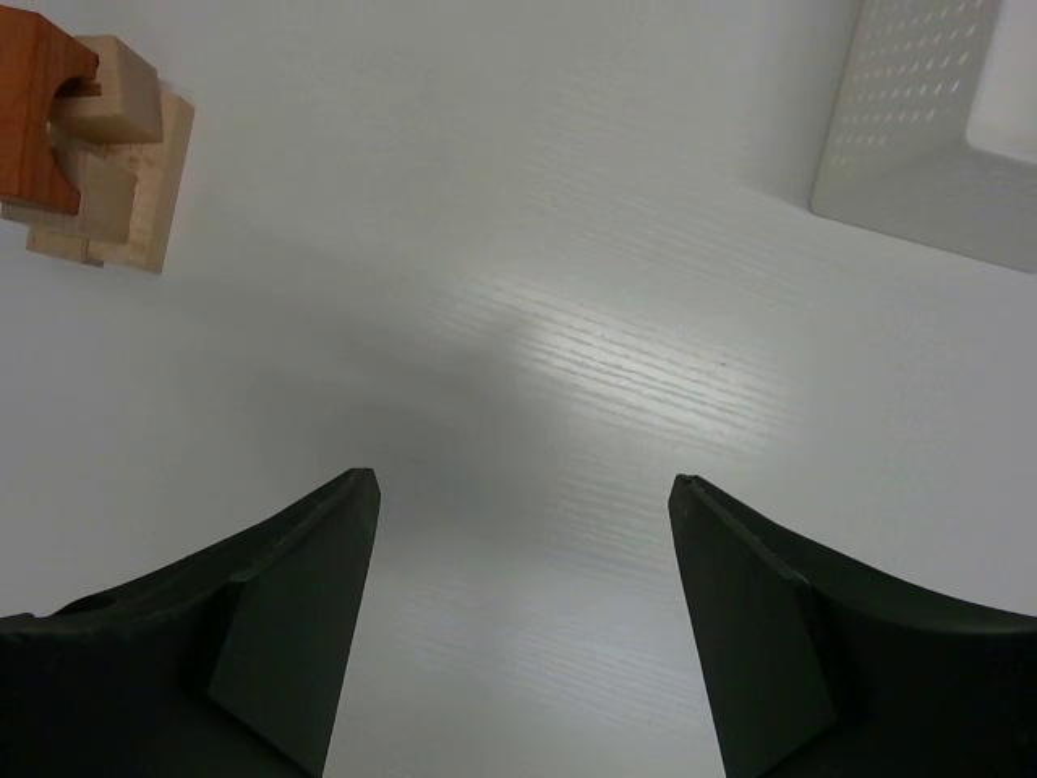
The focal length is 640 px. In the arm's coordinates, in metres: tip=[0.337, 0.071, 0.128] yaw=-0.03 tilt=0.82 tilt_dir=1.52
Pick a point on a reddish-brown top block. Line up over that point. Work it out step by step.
Reddish-brown top block: at (41, 57)
Where the gripper would land: (511, 434)
Gap right in the picture ≈ -0.154 m
Gap up in the picture ≈ 0.131 m
Picture right, in the arm's axes = (cos(yaw), sin(yaw)) = (cos(-0.03), sin(-0.03)) = (1.000, -0.030)
Picture up, in the arm's axes = (-sin(yaw), cos(yaw)) = (0.030, 1.000)
Move = gap right × picture right + gap up × picture up = -0.154 × (1.000, -0.030) + 0.131 × (0.030, 1.000) = (-0.150, 0.136) m
Target = tip + move = (0.337, 0.071) + (-0.150, 0.136) = (0.187, 0.207) m
Length of the move = √((-0.150)² + 0.136²) = 0.202 m
Already lined up (within 0.02 m)? 0.202 ≥ 0.02, so no
